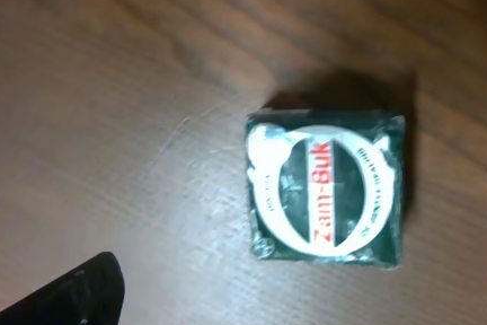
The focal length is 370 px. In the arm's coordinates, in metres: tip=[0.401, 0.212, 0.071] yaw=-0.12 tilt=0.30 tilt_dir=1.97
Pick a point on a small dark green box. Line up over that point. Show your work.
Small dark green box: at (322, 155)
Spot straight below the gripper: (320, 204)
Error right in the picture ≈ 0.000 m
Error up in the picture ≈ 0.021 m
Picture right, in the arm's axes = (cos(yaw), sin(yaw)) = (cos(-0.12), sin(-0.12)) = (0.993, -0.120)
Picture up, in the arm's axes = (-sin(yaw), cos(yaw)) = (0.120, 0.993)
Move = error right × picture right + error up × picture up = 0.000 × (0.993, -0.120) + 0.021 × (0.120, 0.993) = (0.003, 0.021) m
Goal = tip + move = (0.401, 0.212) + (0.003, 0.021) = (0.404, 0.233) m
Distance to move = √(0.003² + 0.021²) = 0.021 m
Lined up before the move (within 0.02 m)? 0.021 ≥ 0.02, so no
